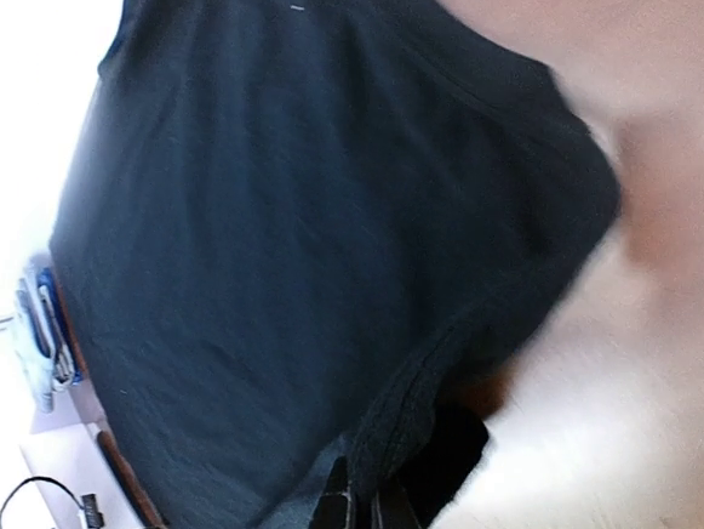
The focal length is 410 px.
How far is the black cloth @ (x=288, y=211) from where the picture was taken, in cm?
Seen from the camera, the black cloth @ (x=288, y=211) lies at a depth of 21.5 cm.
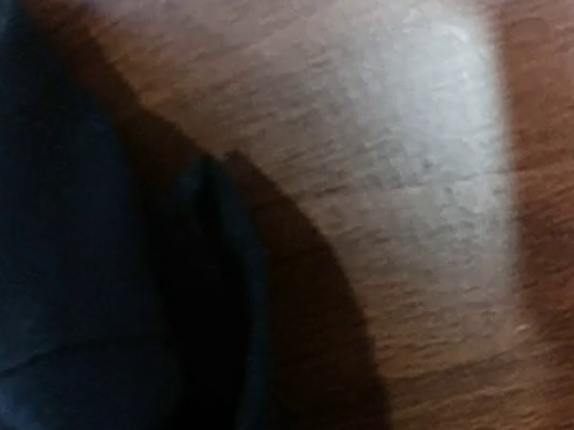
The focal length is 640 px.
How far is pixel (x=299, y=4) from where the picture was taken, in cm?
Seen from the camera, pixel (x=299, y=4) lies at a depth of 9.1 cm.
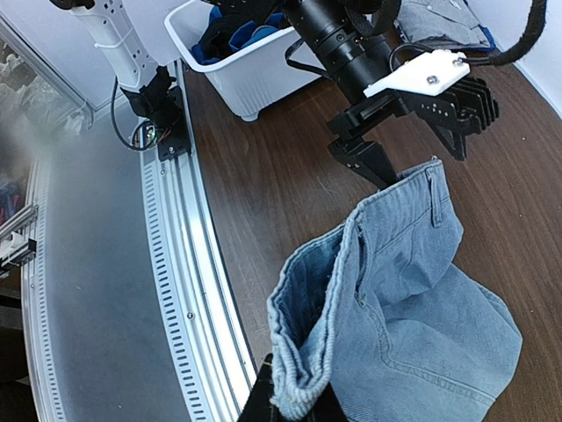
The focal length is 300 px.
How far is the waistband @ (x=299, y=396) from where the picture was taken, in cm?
Seen from the camera, the waistband @ (x=299, y=396) lies at a depth of 6.5 cm.
